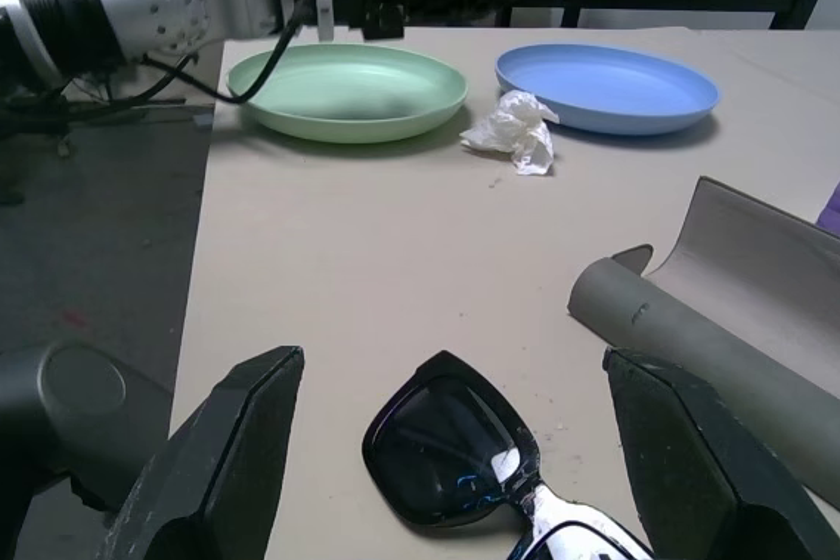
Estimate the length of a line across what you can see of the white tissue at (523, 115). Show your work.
Actual size ≈ 4.0 cm
Endpoints: (505, 151), (533, 96)
Size in the image = √((533 − 505)² + (151 − 96)²) = 62 px
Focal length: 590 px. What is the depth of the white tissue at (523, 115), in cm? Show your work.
Distance = focal length × actual size / size in the image = 590 × 4.0 / 62 = 38.1 cm
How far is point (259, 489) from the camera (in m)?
0.09
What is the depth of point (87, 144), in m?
2.13
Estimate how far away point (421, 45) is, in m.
0.63
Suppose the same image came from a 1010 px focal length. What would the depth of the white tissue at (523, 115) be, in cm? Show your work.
Distance = focal length × actual size / size in the image = 1010 × 4.0 / 62 = 65.2 cm
